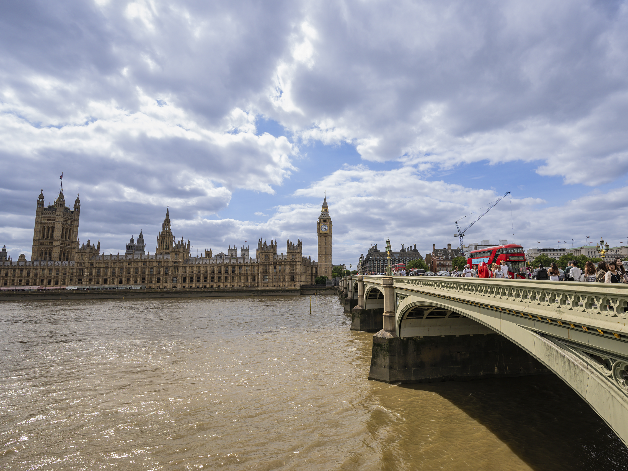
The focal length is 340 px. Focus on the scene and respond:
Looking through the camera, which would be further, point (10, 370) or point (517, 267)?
point (517, 267)

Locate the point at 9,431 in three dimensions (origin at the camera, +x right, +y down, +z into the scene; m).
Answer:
(-11.91, 7.67, 12.75)

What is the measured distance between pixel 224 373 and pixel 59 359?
1367 cm

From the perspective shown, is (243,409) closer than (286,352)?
Yes

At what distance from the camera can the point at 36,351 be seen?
26671mm

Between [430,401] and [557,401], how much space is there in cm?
578

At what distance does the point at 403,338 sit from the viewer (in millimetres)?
18159

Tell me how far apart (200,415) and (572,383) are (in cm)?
1304

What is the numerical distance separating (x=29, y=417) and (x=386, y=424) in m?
14.9

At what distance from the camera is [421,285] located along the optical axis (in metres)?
16.5

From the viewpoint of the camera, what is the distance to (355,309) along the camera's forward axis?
36.8 meters

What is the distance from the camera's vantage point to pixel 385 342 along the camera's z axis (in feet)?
59.4

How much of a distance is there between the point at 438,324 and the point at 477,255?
18.5 m

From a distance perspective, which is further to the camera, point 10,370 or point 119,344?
point 119,344

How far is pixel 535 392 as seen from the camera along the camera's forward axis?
54.4 feet

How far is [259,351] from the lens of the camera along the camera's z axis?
1011 inches

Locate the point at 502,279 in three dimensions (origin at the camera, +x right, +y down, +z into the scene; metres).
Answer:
(5.19, 1.23, 9.50)

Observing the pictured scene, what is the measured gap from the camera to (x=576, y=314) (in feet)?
21.5

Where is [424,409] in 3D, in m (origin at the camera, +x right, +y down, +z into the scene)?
(4.72, 7.49, 14.57)

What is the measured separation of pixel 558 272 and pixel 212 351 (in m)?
22.9

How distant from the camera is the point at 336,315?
50.1 m

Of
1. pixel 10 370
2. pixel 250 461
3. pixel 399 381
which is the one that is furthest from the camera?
pixel 10 370

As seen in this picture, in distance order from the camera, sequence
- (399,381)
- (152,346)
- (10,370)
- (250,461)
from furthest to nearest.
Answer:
(152,346) > (10,370) > (399,381) > (250,461)
